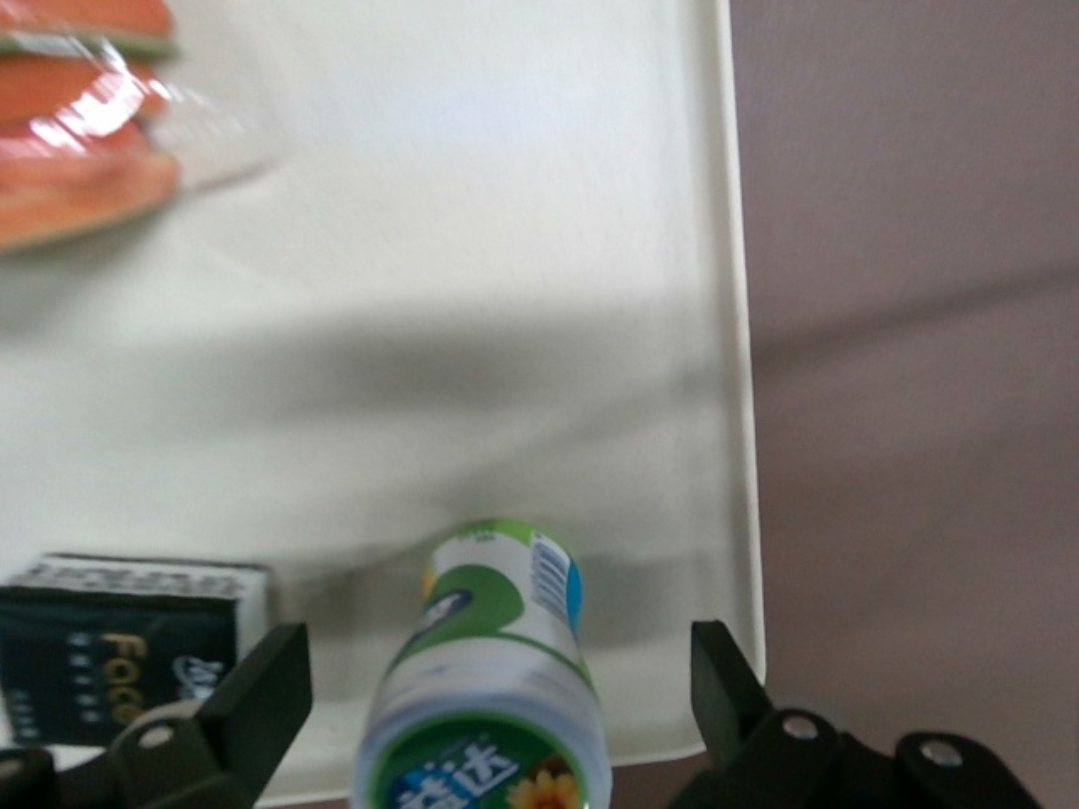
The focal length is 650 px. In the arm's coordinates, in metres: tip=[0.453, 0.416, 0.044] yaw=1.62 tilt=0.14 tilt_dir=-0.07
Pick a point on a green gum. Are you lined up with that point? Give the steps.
Green gum: at (491, 676)
Spot straight below the gripper: (506, 628)
Gap right in the image ~ -0.001 m
Gap up in the image ~ 0.006 m (measured in the arm's xy plane; from this camera angle, the point appears below the landing spot)
Image right, in the arm's axes = (cos(yaw), sin(yaw)) = (cos(1.62), sin(1.62)) = (-0.049, 0.999)
Image up, in the arm's axes = (-sin(yaw), cos(yaw)) = (-0.999, -0.049)
Move = gap right * image right + gap up * image up = -0.001 * (-0.049, 0.999) + 0.006 * (-0.999, -0.049) = (-0.006, -0.001) m
New position = tip + move = (0.453, 0.416) + (-0.006, -0.001) = (0.447, 0.415) m
Distance to move = sqrt((-0.006)**2 + (-0.001)**2) = 0.006 m
Lined up (within 0.02 m)? 0.006 < 0.02, so yes
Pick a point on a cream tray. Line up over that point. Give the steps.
Cream tray: at (508, 253)
Spot straight below the gripper: (506, 628)
Gap right in the image ~ 0.000 m
Gap up in the image ~ 0.085 m
Image right, in the arm's axes = (cos(yaw), sin(yaw)) = (cos(1.62), sin(1.62)) = (-0.049, 0.999)
Image up, in the arm's axes = (-sin(yaw), cos(yaw)) = (-0.999, -0.049)
Move = gap right * image right + gap up * image up = 0.000 * (-0.049, 0.999) + 0.085 * (-0.999, -0.049) = (-0.085, -0.004) m
New position = tip + move = (0.453, 0.416) + (-0.085, -0.004) = (0.368, 0.412) m
Distance to move = sqrt((-0.085)**2 + (-0.004)**2) = 0.085 m
Already lined up (within 0.02 m)? 0.085 >= 0.02, so no
